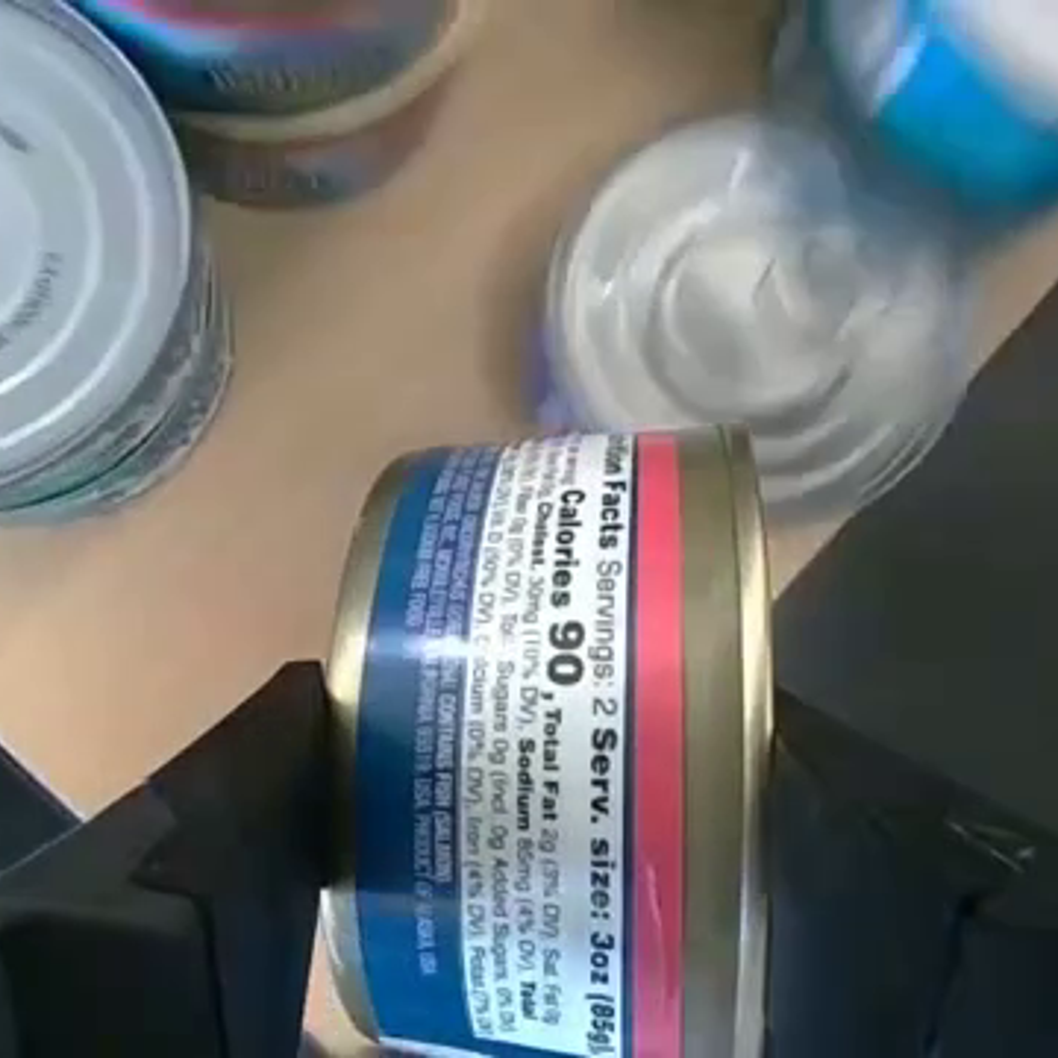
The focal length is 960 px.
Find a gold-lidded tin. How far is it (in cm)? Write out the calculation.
Pixel: (553, 618)
Opposite edges: (338, 739), (767, 743)
Apparent size = √((767 − 338)² + (743 − 739)²) = 429 px
Actual size ≈ 3.9 cm
Distance from the camera = focal length × actual size / apparent size = 960 × 3.9 / 429 = 8.7 cm
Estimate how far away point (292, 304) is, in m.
0.20
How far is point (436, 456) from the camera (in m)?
0.11
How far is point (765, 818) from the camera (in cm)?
8.4
